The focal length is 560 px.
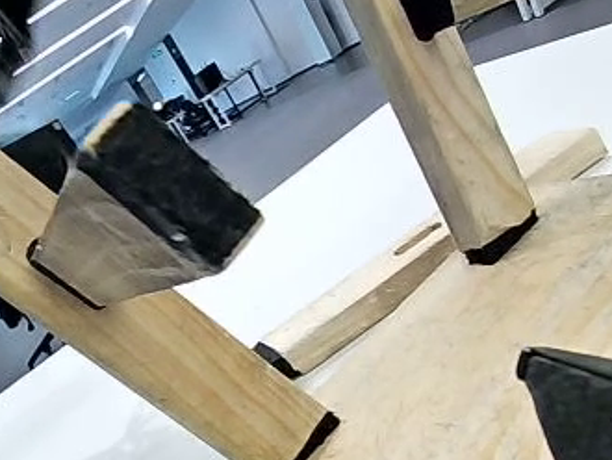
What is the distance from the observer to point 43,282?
0.182 m

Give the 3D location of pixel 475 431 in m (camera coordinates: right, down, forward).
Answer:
(0.056, 0.066, 0.184)

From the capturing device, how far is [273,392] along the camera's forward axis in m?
0.211

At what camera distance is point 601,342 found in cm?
19.5

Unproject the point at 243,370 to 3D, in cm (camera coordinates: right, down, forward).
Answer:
(-2.3, 5.3, 20.8)

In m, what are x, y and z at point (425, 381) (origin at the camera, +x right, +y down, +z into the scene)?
(0.047, 0.060, 0.221)

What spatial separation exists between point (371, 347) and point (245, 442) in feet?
0.275

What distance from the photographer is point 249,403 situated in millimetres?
205

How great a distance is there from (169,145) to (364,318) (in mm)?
219

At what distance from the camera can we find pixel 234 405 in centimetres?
20.2

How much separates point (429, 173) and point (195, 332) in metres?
0.140

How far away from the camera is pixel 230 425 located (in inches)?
7.81

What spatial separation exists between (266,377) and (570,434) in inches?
5.83

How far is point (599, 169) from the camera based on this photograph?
0.361m

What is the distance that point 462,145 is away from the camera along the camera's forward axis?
0.276 m

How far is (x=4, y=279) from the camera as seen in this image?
6.97 inches
